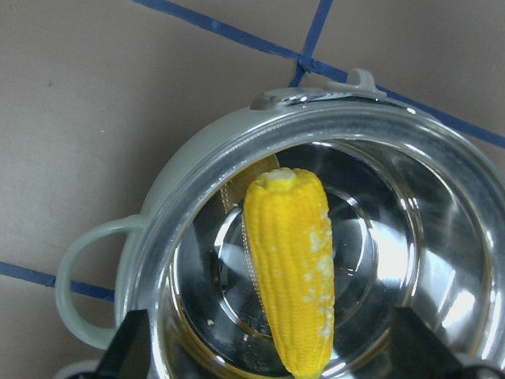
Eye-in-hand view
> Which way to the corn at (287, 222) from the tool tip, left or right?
right
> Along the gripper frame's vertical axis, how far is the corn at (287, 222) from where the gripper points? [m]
up 0.021
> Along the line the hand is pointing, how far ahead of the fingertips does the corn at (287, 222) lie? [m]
0.082
